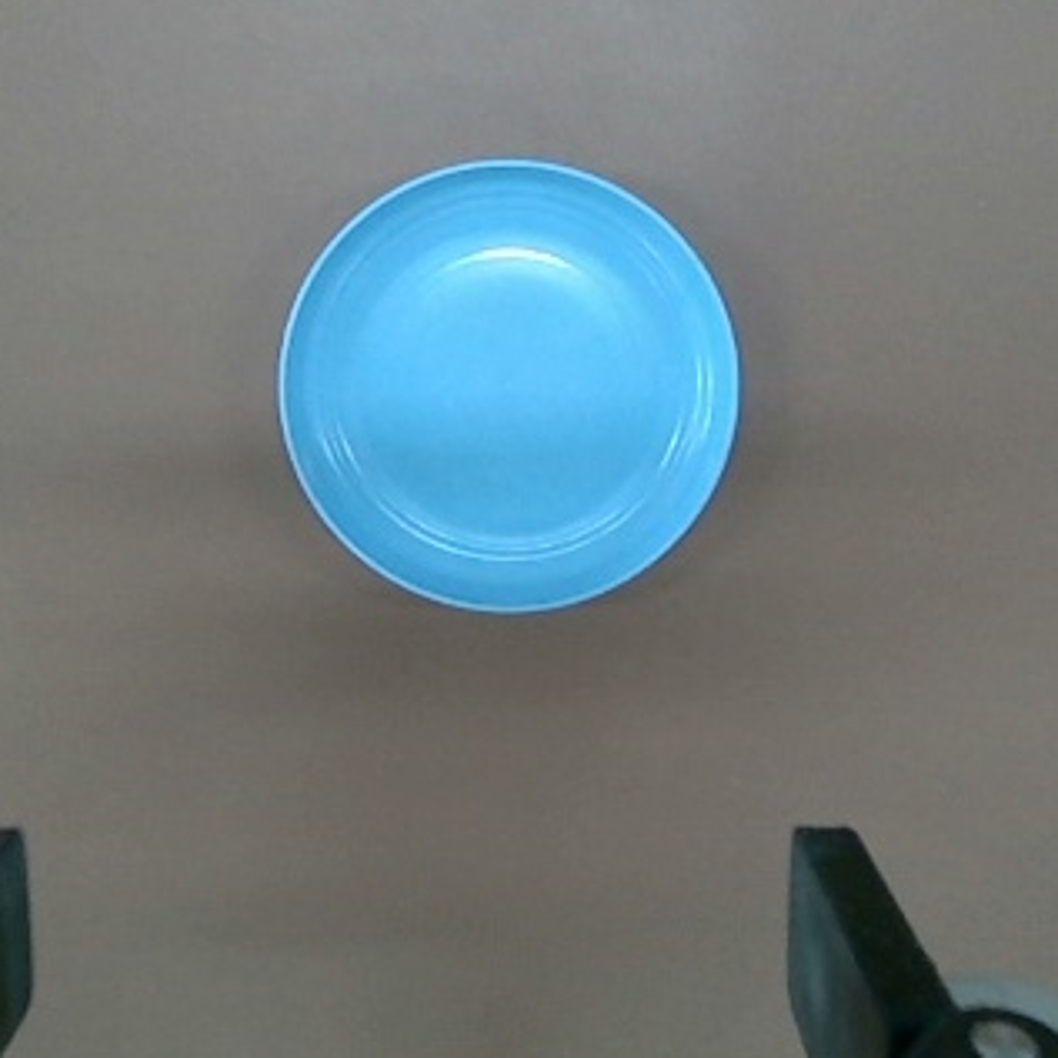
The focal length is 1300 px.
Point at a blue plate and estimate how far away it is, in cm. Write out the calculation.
Pixel: (508, 345)
Opposite edges: (282, 385), (735, 385)
Span in pixels = 735 − 282 = 453 px
Real span ≈ 19.6 cm
Depth = focal length × real span / span in pixels = 1300 × 19.6 / 453 = 56.2 cm
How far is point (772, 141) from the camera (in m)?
0.565
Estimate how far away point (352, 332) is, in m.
0.569
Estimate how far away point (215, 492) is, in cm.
59.0
